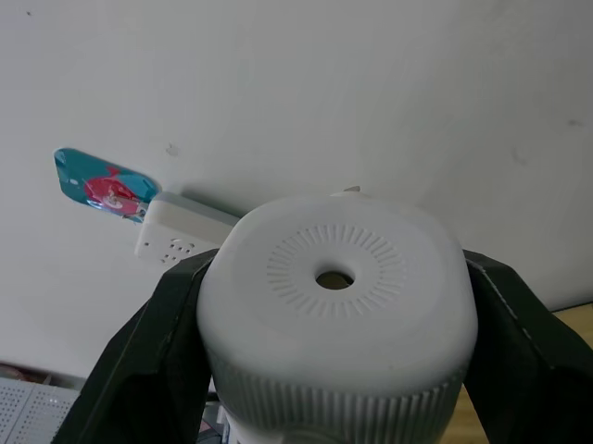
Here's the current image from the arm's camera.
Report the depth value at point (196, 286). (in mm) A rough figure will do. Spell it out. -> Seventy-six millimetres.
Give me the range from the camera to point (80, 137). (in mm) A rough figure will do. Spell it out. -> Two hundred forty-seven millimetres.
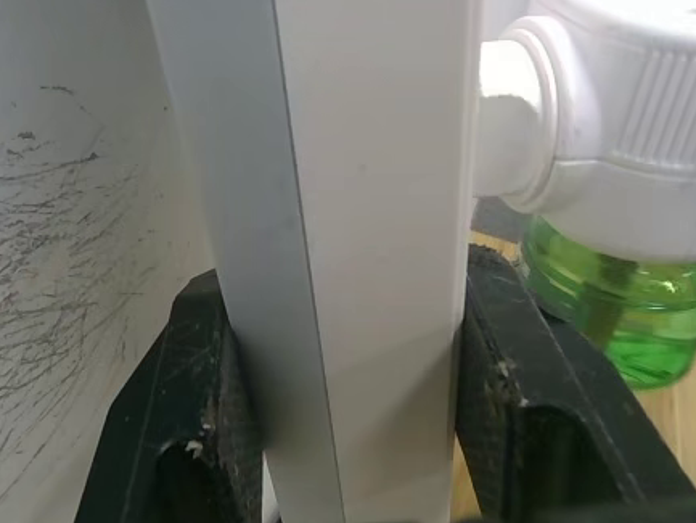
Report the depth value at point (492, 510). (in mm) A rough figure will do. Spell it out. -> Seventy-five millimetres.
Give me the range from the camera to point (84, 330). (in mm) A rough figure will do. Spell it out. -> One hundred twenty-two millimetres.
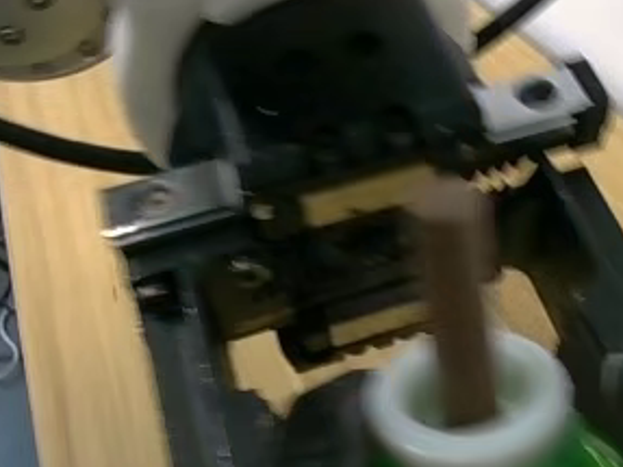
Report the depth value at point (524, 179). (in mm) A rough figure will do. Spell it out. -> One hundred forty-one millimetres.
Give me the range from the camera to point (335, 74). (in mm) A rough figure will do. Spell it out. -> One hundred thirty-four millimetres.
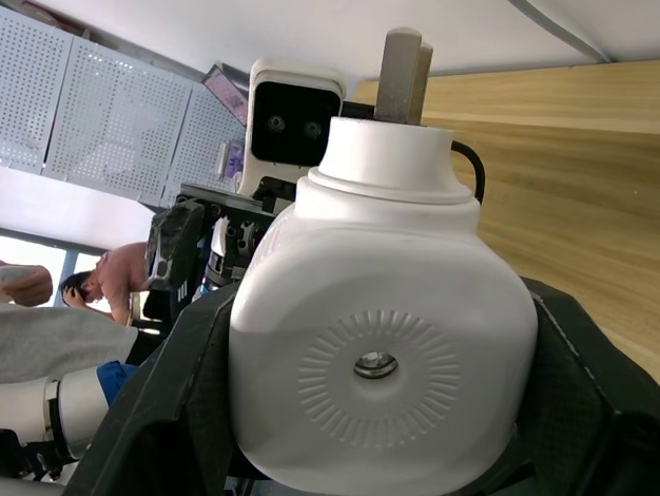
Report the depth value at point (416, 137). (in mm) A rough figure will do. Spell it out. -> Seventy-two millimetres.
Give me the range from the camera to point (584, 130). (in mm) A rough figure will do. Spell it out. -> Three hundred sixty-four millimetres.
